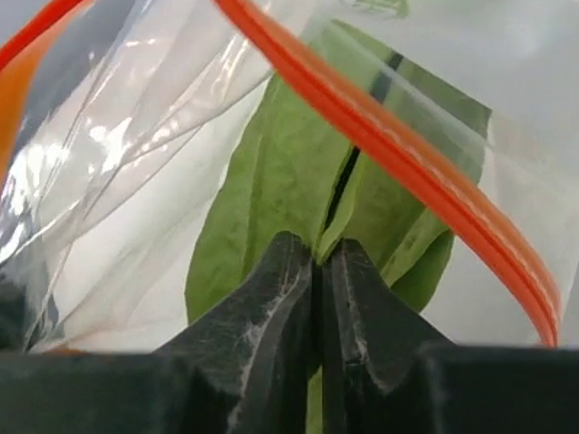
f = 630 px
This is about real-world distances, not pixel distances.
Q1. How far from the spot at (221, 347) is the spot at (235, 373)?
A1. It's about 1.2 cm.

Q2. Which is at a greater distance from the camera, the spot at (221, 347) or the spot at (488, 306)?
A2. The spot at (488, 306) lies farther out.

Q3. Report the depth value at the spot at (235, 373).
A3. 7.3 cm, roughly.

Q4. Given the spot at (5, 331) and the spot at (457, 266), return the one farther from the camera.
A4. Farther: the spot at (457, 266)

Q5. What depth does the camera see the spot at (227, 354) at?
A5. Approximately 8.1 cm.

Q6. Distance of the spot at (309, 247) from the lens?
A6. Somewhere near 13.6 cm.

